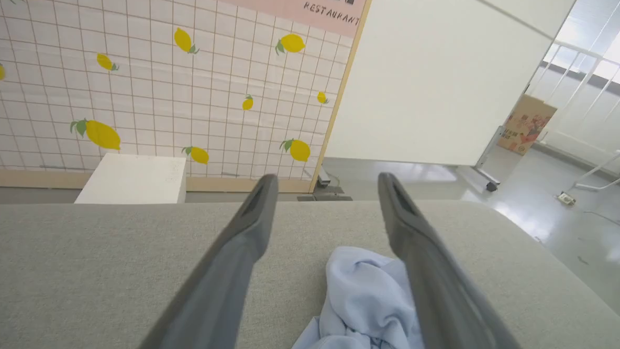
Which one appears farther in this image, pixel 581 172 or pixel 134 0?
pixel 581 172

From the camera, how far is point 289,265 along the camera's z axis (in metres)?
0.332

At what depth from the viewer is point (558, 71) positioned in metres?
2.741

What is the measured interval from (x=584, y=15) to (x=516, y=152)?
1.703m

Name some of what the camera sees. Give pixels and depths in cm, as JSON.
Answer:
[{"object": "cardboard box", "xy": [526, 123], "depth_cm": 245.7}, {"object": "garment", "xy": [358, 298], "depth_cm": 25.0}]

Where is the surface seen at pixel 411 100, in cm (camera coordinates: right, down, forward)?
(48.2, -35.5, 118.5)

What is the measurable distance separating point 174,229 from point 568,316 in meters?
0.603

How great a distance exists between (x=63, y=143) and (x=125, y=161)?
16.7 cm

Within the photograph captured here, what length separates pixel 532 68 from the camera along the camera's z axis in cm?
127.4

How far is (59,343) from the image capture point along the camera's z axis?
0.210 metres

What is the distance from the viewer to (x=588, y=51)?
2.476 metres

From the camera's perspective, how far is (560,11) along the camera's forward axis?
111.6cm

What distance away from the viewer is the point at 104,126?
0.720m

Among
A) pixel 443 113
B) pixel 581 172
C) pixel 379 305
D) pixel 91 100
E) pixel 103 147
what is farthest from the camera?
pixel 581 172

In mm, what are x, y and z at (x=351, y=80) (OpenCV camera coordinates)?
(172, -392, 1039)

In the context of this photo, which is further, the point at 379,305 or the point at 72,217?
the point at 72,217

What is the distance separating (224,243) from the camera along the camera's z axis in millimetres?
76
